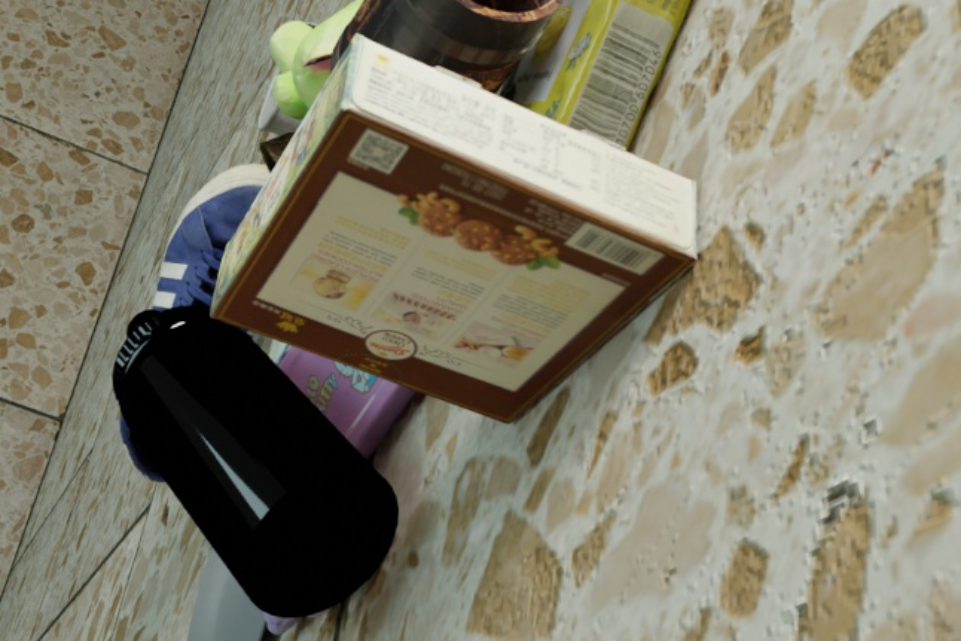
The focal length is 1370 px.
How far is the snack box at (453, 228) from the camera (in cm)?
53.8
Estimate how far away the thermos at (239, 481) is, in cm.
72.9
